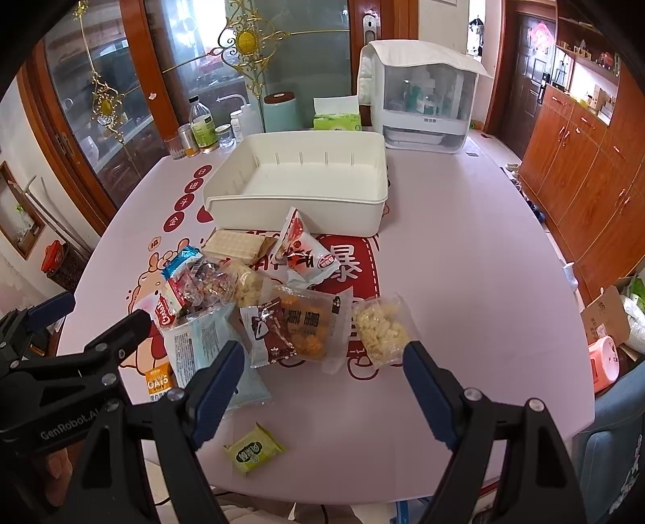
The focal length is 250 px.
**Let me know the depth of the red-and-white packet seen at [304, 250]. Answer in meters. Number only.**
0.301

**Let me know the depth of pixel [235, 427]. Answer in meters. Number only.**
0.247

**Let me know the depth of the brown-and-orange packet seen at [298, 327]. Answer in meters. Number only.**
0.272

